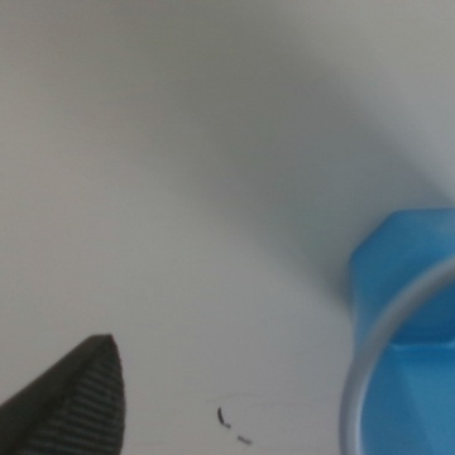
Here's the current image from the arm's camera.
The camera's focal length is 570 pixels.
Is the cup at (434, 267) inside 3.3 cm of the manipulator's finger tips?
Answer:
Nope.
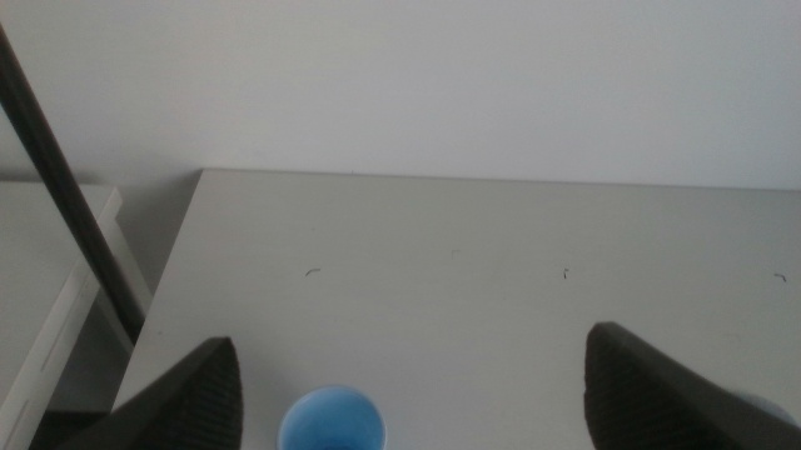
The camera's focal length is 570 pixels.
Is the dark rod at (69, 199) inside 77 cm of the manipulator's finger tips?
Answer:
Yep.
